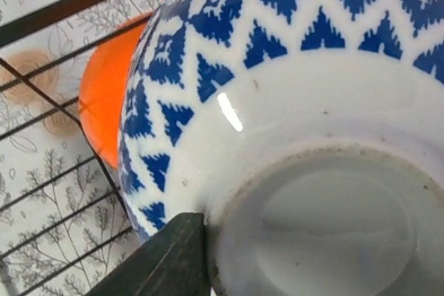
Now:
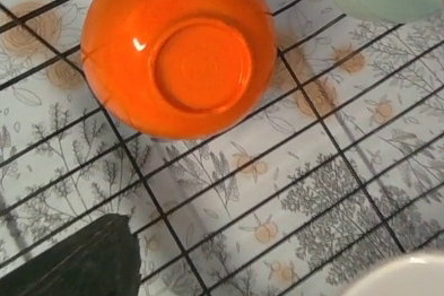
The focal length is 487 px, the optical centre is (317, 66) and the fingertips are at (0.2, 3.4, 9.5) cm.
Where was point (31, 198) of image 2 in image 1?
[24, 245]
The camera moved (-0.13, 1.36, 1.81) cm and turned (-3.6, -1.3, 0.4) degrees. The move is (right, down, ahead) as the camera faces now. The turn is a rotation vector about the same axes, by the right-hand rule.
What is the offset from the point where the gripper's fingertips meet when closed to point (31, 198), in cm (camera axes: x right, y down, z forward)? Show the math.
Match in image 1: (24, 245)
Lens distortion: small
Without the rotation = (24, 245) rotated by (3.6, 1.3, -0.4) degrees = (46, 211)
Parallax in x = 46 - 31 = 15 px
Pixels from centre = 46 - 317 = -271 px
Depth = (focal length × move right - pixels from centre × move ahead) / parallax = (487 × (-0.13) - (-271) × 1.81) / 15 = (-63.31 - (-490.51)) / 15 = 427.2 / 15 = 28.5 cm
Right of the camera ≈ -17.0 cm
Down from the camera ≈ 7.8 cm
From the fingertips = (right, down, depth) - fingertips = (-17.0, 7.8, 28.5) - (0.2, 3.4, 9.5) = (-17.2, 4.4, 19.0) cm
Would the fingertips close on that exact spot? no
